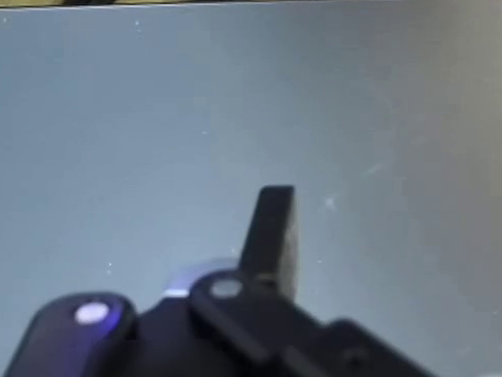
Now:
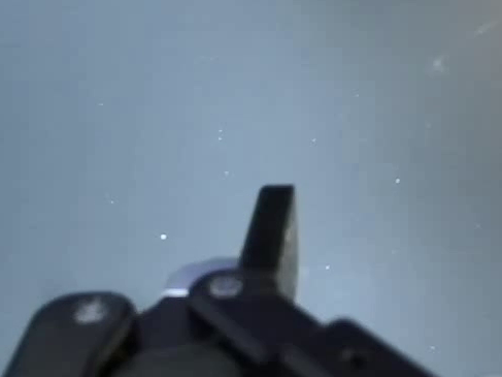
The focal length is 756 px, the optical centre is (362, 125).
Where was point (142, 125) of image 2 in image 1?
[33, 257]
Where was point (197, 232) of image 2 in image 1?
hidden
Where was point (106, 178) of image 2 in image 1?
out of view
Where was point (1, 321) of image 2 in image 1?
out of view
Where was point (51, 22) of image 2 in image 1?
out of view
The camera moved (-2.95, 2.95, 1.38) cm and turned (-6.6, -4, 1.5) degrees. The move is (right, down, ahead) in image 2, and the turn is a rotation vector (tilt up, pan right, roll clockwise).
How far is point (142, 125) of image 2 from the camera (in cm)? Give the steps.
In image 1: (33, 257)
Lens distortion: small
Corrected for the turn = (33, 257) rotated by (6.6, 4, -1.5) degrees = (100, 174)
Disparity in y = 174 - 125 = 49 px
Pixels from centre = 174 - 125 = 49 px
Depth = (focal length * move down - pixels from centre * move ahead) / disparity = (756 * 2.95 - 49 * 1.38) / 49 = (2230.2 - 67.62) / 49 = 2162.58 / 49 = 44.1 cm
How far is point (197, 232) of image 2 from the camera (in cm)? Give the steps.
In image 1: hidden, so can't triangulate
Estimated depth: about 45.8 cm
